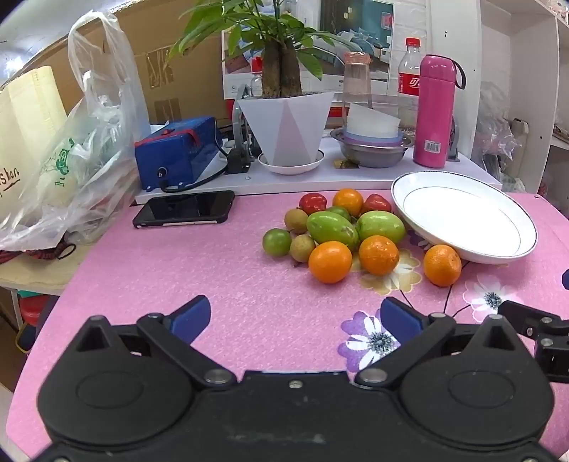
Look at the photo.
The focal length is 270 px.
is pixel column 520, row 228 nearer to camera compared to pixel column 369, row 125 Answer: Yes.
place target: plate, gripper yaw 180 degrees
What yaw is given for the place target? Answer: 180 degrees
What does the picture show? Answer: A robot gripper faces a pink table with a group of fruits and vegetables beside a white plate.
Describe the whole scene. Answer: A black gripper with blue-tipped fingers reaches over a pink tabletop holding assorted fruits and vegetables, a white plate and a black phone. Behind them, a white shelf holds a potted plant, a blue box, bowls and a pink bottle. Plastic bags and a cardboard box are also in the background.
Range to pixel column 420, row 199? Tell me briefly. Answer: Its depth is about 13.2 inches.
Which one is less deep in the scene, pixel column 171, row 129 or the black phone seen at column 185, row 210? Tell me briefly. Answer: Pretty sure it's the black phone seen at column 185, row 210.
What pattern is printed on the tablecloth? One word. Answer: Flowers
